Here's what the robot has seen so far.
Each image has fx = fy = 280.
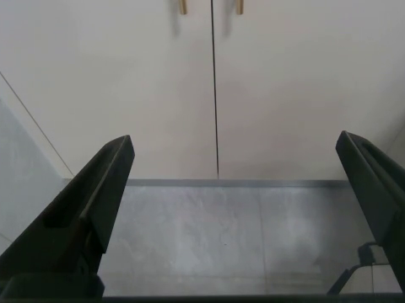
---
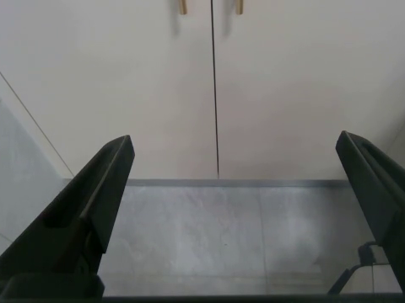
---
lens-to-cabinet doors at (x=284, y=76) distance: 52.0 centimetres
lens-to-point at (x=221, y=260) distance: 77.4 centimetres
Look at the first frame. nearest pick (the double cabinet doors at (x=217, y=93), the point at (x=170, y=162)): the double cabinet doors at (x=217, y=93)
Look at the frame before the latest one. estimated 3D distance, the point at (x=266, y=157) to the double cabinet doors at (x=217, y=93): 24.7 centimetres
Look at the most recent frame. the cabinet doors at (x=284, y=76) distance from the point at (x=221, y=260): 53.3 centimetres
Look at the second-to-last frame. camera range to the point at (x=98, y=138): 68.8 centimetres
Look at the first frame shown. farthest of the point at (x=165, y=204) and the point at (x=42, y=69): the point at (x=165, y=204)
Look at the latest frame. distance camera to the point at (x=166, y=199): 92.1 centimetres
